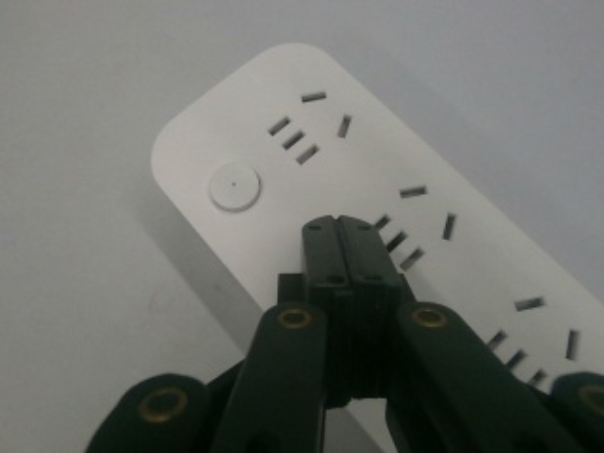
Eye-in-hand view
Determine whether the spot at pixel 82,38 or the white power strip at pixel 382,180 is closer to the camera.
the white power strip at pixel 382,180
Quick check: how far is the white power strip at pixel 382,180 from the spot at pixel 587,214 (inches)? Spell it out.
three inches
Of the two, the spot at pixel 280,31 and the spot at pixel 344,112, which is closest to the camera?
the spot at pixel 344,112
Could you estimate how far the spot at pixel 416,216 is from the camera (inches)? Spell it out.
four inches
